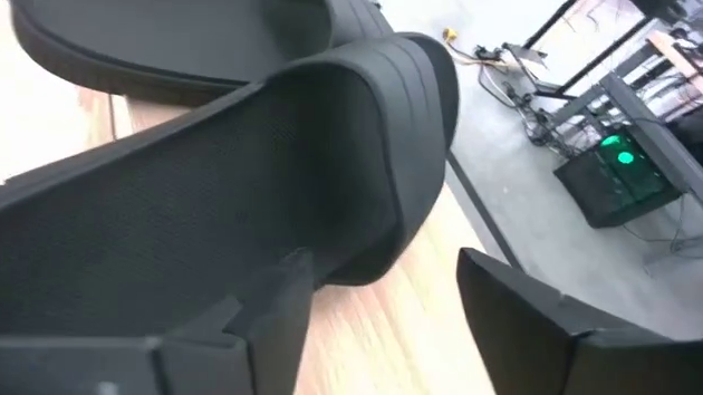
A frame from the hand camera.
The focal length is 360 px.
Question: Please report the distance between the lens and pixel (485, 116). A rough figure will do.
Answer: 2.4 meters

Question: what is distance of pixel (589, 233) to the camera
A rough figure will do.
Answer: 2.2 meters

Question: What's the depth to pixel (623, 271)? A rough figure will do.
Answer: 2.2 meters

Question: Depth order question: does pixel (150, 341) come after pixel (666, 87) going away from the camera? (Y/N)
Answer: N

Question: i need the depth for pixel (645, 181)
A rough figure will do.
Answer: 2.1 meters

